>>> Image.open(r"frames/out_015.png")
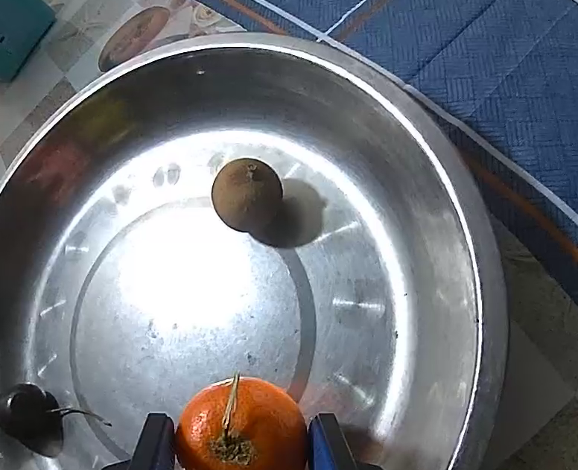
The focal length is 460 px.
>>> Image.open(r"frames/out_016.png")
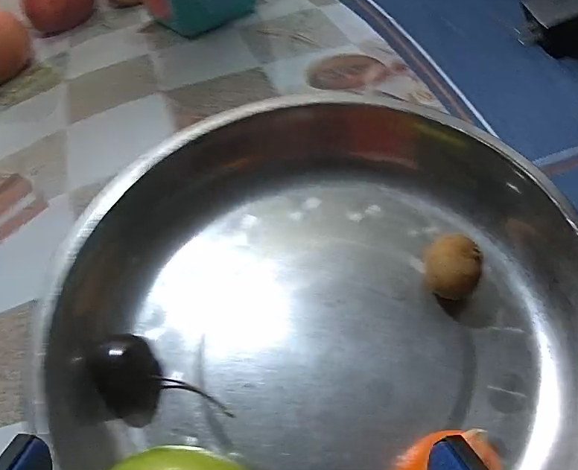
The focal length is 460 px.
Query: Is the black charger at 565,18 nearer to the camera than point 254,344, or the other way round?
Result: Point 254,344.
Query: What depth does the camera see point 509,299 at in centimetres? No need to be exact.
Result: About 18 cm.
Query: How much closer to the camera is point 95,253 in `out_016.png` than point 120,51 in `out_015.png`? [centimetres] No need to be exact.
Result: 6 cm.
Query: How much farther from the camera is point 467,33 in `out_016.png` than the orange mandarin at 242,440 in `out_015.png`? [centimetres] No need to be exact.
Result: 20 cm.
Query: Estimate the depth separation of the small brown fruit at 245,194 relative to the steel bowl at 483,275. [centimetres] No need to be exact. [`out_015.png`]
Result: About 5 cm.
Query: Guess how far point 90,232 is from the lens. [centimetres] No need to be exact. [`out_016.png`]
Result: About 18 cm.
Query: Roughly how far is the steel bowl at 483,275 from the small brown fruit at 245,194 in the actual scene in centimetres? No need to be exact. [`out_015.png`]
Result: About 8 cm.
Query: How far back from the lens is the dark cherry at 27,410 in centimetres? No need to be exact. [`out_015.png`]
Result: About 17 cm.
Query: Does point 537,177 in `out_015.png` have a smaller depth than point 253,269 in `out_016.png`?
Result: Yes.
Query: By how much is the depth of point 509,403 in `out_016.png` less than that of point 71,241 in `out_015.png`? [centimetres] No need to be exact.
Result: 5 cm.
